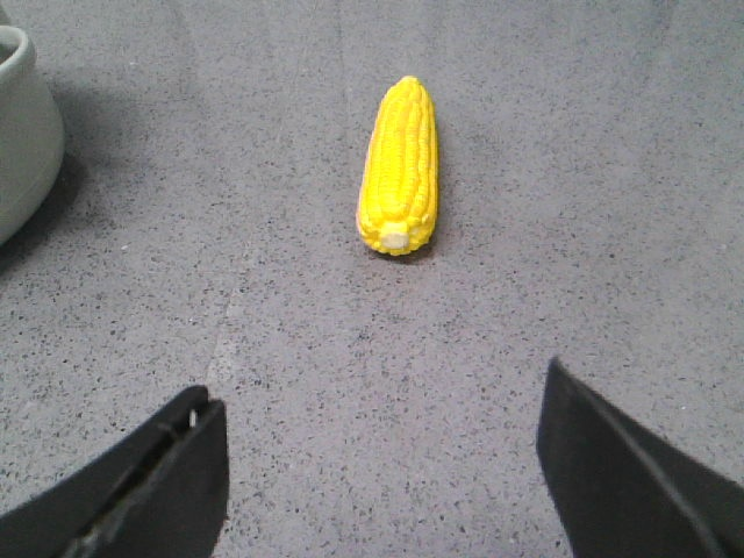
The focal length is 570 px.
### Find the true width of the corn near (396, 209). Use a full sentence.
The true width of the corn near (396, 209) is 4.7 cm.

